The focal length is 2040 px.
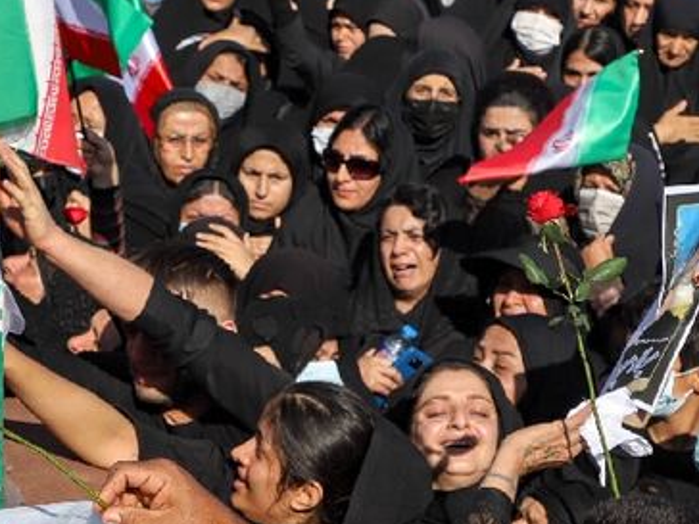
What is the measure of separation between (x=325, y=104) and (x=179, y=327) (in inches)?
122

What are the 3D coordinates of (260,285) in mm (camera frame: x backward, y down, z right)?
(-5623, 63, -246)

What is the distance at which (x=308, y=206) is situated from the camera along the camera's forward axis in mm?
6636

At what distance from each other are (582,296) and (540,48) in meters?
4.24

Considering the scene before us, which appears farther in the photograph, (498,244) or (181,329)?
(498,244)

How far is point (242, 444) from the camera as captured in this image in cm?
420

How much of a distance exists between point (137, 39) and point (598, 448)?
280cm

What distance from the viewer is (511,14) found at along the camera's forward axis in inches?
354

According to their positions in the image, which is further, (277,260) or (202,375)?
(277,260)

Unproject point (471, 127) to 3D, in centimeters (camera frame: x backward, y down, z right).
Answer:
(-735, -48, 43)

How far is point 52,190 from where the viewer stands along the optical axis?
6.33 metres

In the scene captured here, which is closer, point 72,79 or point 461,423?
point 461,423

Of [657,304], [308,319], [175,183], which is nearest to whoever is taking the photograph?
[657,304]

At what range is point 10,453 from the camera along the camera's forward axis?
15.0 ft

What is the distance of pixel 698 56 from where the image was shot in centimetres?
844

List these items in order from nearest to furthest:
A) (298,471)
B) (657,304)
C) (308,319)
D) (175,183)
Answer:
(298,471), (657,304), (308,319), (175,183)

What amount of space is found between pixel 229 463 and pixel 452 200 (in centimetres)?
265

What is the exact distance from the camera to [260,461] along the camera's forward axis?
3852 mm

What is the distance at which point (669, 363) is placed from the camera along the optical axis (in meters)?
4.51

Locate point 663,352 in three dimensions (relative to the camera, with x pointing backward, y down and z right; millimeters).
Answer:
(-4528, 198, 685)

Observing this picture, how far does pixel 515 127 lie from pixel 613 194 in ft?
1.72

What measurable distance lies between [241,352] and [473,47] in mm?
4009

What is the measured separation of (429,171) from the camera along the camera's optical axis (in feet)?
23.9
